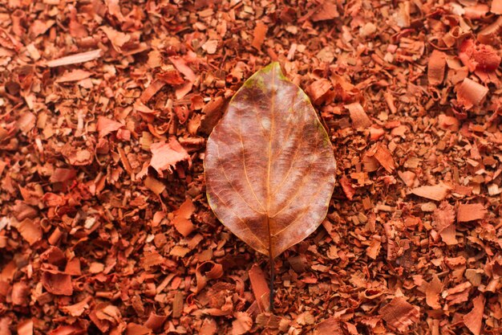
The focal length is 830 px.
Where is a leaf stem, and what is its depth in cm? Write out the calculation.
Position in the image: (271, 278)
Endpoints: (270, 248), (272, 311)
Apparent size = sqrt((272 - 270)^2 + (311 - 248)^2) = 63 px
Actual size ≈ 2.4 cm
Depth = focal length * actual size / apparent size = 830 * 2.4 / 63 = 31.6 cm
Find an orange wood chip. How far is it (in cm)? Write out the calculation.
Position in the image: (400, 314)
Endpoints: (379, 310), (419, 317)
Apparent size = sqrt((419 - 379)^2 + (317 - 310)^2) = 41 px
Actual size ≈ 1.5 cm
Depth = focal length * actual size / apparent size = 830 * 1.5 / 41 = 30.4 cm
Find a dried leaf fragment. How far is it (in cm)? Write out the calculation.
Position in the image: (270, 164)
Endpoints: (269, 66), (272, 255)
Apparent size = sqrt((272 - 269)^2 + (255 - 66)^2) = 189 px
Actual size ≈ 7.2 cm
Depth = focal length * actual size / apparent size = 830 * 7.2 / 189 = 31.6 cm
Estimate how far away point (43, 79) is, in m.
0.347
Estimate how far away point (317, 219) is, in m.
0.311
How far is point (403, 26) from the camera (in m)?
0.345
